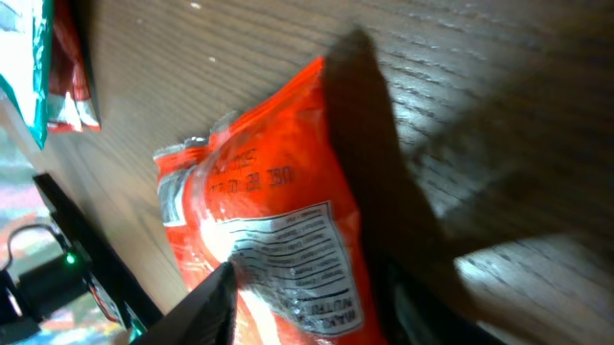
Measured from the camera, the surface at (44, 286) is 15 inches away.
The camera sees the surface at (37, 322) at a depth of 14 inches.
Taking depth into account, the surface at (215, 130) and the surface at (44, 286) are 16 inches apart.
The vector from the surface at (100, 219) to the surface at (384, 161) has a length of 15 inches.
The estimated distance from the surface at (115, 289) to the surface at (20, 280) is 5 inches.
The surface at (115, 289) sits 14 inches from the camera.
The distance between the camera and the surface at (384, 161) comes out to 3 inches.
